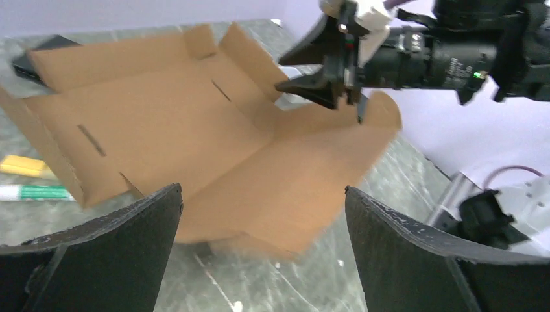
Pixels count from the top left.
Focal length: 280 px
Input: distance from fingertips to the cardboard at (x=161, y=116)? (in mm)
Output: 388 mm
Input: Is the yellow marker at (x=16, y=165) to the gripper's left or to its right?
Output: left
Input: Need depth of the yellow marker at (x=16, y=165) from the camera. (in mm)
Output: 335 mm
